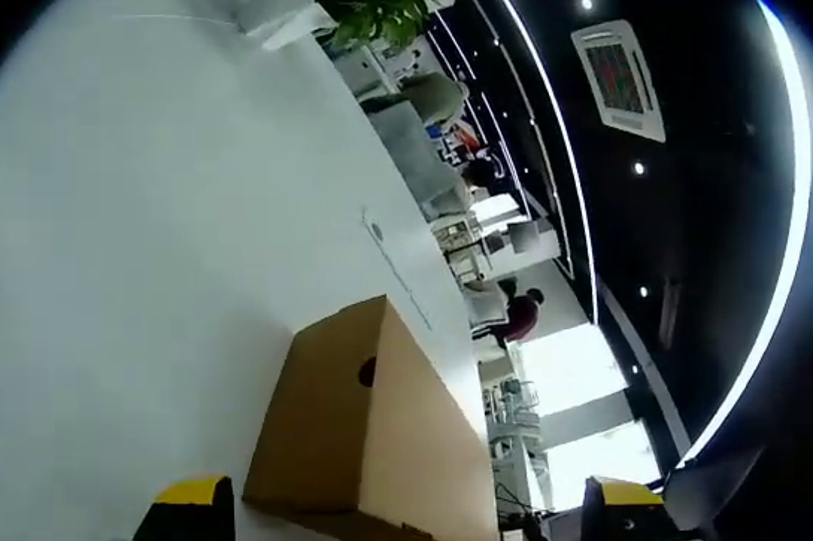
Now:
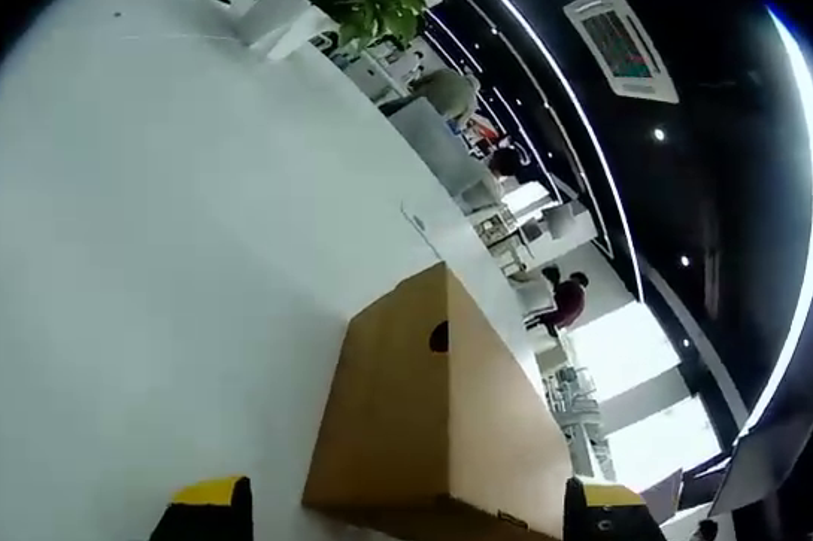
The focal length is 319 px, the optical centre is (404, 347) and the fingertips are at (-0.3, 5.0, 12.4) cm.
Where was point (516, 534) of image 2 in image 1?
out of view
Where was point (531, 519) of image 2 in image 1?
[438, 530]
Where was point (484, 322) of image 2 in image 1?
[414, 351]
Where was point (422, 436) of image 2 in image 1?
[341, 455]
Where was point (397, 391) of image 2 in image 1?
[327, 412]
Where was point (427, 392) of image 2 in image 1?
[350, 418]
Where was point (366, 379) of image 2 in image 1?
[302, 395]
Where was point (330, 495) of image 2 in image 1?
[266, 495]
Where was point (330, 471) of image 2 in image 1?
[266, 473]
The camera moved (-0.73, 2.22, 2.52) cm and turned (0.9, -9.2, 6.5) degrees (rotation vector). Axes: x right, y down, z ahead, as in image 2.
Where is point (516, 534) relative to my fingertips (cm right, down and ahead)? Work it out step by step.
In image 1: out of view, so can't triangulate
Depth by eye ~ 15.6 cm
Right of the camera ~ 6.7 cm
Down from the camera ~ 11.1 cm
Offset = (right, down, depth) - fingertips = (6.7, 11.1, 15.6) - (-0.3, 5.0, 12.4) = (7.0, 6.1, 3.2) cm
Between the fingers? no
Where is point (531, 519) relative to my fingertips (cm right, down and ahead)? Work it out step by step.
In image 1: (438, 530)
Lens distortion: too large to triangulate
Depth by eye ~ 15.6 cm
Right of the camera ~ 7.5 cm
Down from the camera ~ 10.1 cm
Offset = (right, down, depth) - fingertips = (7.5, 10.1, 15.6) - (-0.3, 5.0, 12.4) = (7.8, 5.1, 3.2) cm
Between the fingers? no
